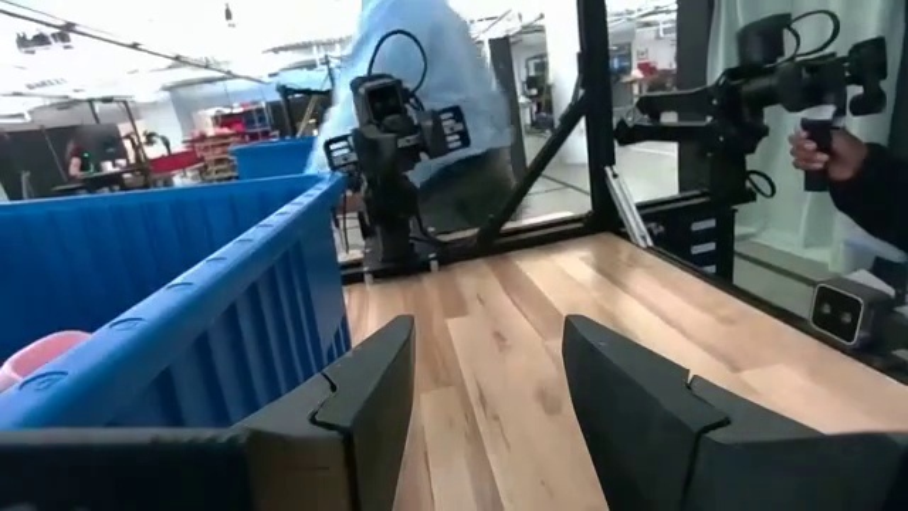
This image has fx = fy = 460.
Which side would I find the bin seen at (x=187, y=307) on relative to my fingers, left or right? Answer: Left
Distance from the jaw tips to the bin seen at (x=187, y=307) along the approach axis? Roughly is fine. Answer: 2 in
